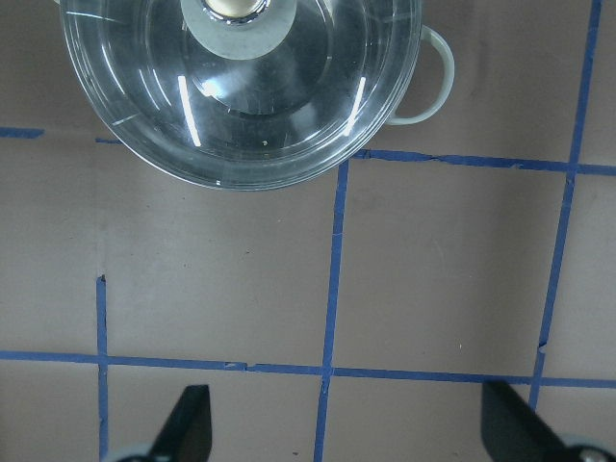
Operator: Which way should I jog the tool to line it up with the lid located at (234, 93), left or right? Reply in plain English.
Robot: The lid located at (234, 93)? left.
Operator: How far away does the lid located at (234, 93) sit from the point where this was shot? Reply in plain English.
Robot: It's roughly 16.3 in from the lens.
Operator: Give the up/down error between the gripper's forward axis and the lid located at (234, 93), measured in the wrist camera view. Reply in plain English.
Robot: It's 6.1 in up.
